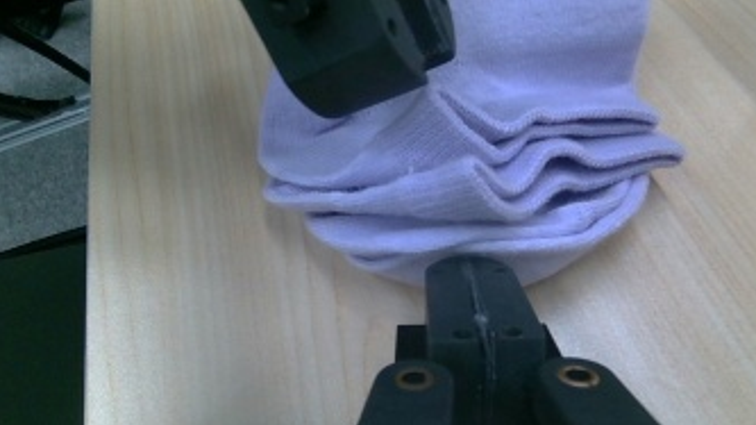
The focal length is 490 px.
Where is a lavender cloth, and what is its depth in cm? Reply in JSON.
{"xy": [493, 164], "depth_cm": 10.2}
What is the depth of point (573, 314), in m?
0.113
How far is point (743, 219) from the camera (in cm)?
11.9
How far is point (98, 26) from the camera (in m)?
0.185
